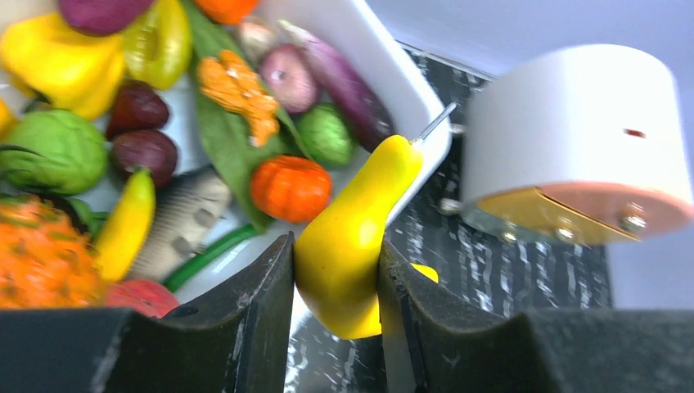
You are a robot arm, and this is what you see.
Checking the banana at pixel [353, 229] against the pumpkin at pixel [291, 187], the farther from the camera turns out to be the pumpkin.
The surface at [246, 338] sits 7 centimeters from the camera.
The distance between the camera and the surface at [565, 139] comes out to 36 centimeters.
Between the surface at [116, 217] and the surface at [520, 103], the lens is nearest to the surface at [116, 217].
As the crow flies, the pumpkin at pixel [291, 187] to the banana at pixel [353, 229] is 21 centimeters.
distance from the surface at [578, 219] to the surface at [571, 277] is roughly 33 centimeters
